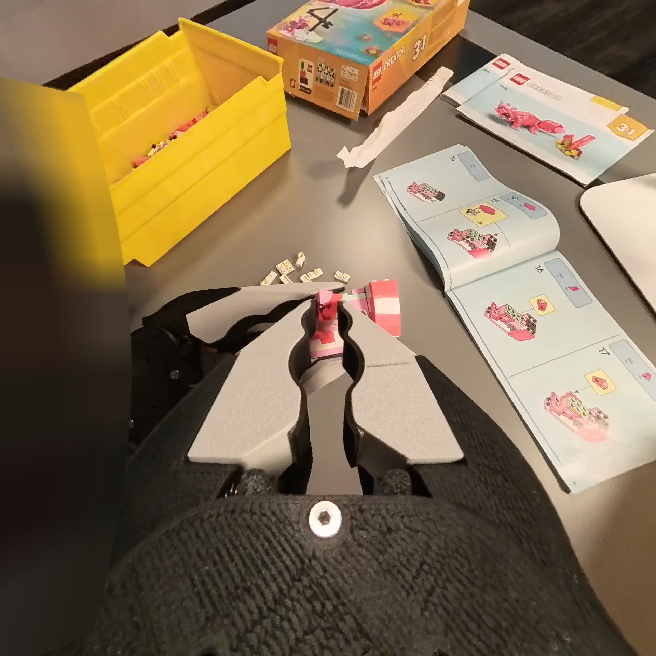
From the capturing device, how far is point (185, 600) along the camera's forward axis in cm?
4.1

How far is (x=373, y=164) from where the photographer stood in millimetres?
376

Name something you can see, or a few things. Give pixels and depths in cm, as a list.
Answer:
- yellow bin (199, 149): 30.4 cm
- small red brick (325, 315): 14.9 cm
- orange box (355, 53): 36.4 cm
- paper strip (390, 117): 38.5 cm
- pink model (385, 309): 15.0 cm
- open booklet (497, 301): 27.9 cm

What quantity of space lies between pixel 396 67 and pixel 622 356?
0.45 m

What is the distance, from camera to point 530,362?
10.06 inches

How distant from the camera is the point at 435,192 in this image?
0.34 metres

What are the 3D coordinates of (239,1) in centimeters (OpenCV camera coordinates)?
(-68.8, -253.9, 214.3)

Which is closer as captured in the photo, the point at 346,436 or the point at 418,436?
the point at 418,436

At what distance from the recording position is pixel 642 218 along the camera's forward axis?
29.2cm

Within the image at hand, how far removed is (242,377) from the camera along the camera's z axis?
0.285ft

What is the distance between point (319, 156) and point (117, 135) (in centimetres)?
29.5

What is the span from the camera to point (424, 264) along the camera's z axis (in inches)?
12.17

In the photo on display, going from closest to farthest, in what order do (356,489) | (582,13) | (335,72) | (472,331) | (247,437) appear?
(247,437) < (356,489) < (472,331) < (335,72) < (582,13)

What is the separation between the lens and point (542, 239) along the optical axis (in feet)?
0.92

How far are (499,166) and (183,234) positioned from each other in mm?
414

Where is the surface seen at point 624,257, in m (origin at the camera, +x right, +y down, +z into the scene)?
(0.299, -0.071, 0.278)

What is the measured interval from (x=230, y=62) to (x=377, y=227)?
0.30m

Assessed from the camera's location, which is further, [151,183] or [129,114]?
[129,114]
